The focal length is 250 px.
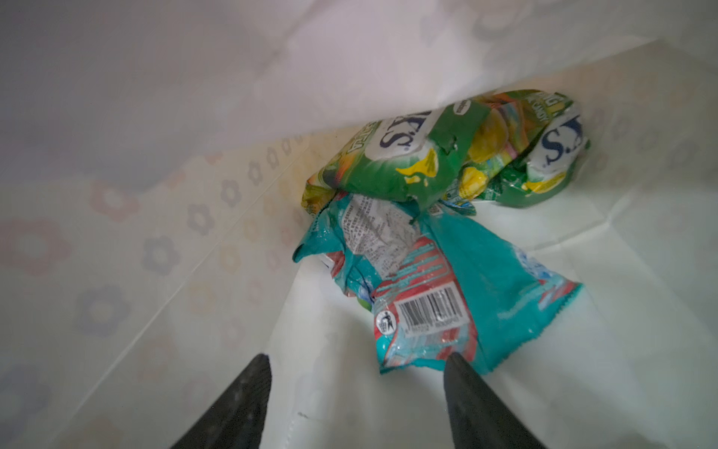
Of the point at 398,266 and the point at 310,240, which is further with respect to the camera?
the point at 310,240

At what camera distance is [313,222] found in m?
0.185

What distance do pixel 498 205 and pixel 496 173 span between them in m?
0.030

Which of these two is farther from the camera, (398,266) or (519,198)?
(519,198)

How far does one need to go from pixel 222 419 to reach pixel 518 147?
0.651ft

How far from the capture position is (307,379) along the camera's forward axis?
0.509 feet

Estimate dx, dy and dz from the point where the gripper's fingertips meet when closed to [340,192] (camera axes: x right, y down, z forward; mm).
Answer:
(-12, -70, 87)

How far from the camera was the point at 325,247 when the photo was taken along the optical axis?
0.568 feet

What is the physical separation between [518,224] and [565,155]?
5.1 cm

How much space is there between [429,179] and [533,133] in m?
0.080

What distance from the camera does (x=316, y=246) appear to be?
0.575 ft

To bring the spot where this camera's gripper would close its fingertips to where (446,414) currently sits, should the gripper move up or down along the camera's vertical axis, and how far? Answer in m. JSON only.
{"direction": "down", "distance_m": 0.042}

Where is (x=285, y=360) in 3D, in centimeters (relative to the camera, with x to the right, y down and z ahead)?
(-4.7, 8.5, 16.6)

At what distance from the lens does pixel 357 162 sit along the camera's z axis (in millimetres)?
173

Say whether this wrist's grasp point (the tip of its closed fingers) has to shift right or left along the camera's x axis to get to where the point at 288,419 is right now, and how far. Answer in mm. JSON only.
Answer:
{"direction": "left", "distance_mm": 39}

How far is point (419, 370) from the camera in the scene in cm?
14.5

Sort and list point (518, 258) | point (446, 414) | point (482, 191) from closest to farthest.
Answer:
point (446, 414) → point (518, 258) → point (482, 191)

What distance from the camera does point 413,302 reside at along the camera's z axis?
14.4 cm

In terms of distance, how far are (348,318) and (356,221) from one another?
6.4cm

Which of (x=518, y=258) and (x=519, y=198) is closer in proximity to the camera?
(x=518, y=258)

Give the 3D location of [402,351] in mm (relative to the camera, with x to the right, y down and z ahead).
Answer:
(26, 67, 141)

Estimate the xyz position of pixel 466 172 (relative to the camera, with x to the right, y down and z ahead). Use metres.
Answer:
(0.075, -0.031, 0.171)

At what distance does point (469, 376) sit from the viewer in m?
0.079

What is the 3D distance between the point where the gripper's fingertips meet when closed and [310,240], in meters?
0.098

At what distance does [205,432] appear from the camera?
0.200 ft

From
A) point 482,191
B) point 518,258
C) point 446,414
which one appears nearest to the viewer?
point 446,414
